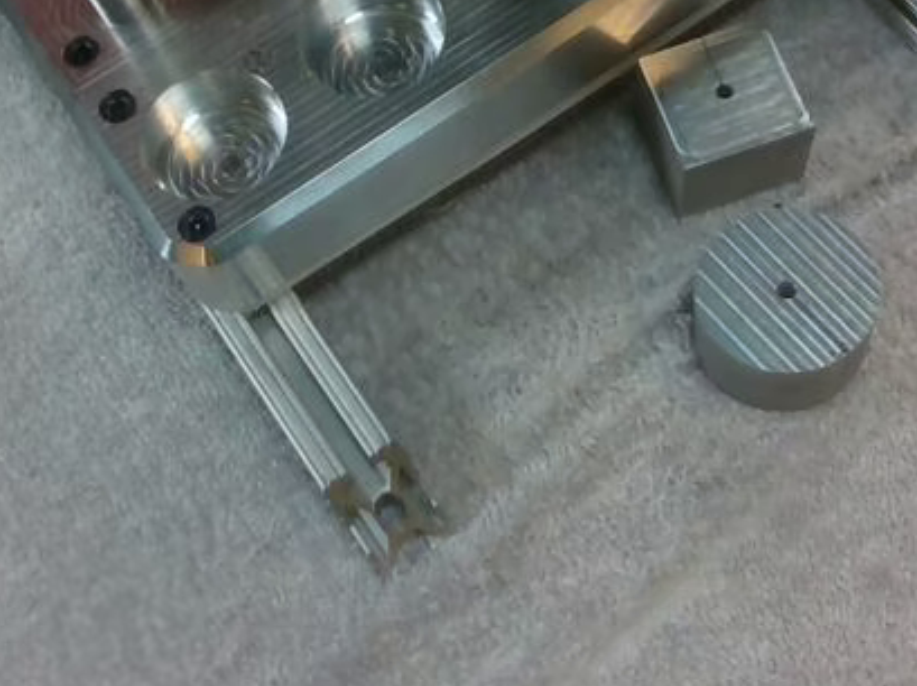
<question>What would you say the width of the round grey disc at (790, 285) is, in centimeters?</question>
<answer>approx. 4.9 cm</answer>
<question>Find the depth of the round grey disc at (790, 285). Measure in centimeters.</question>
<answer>approx. 37.0 cm</answer>
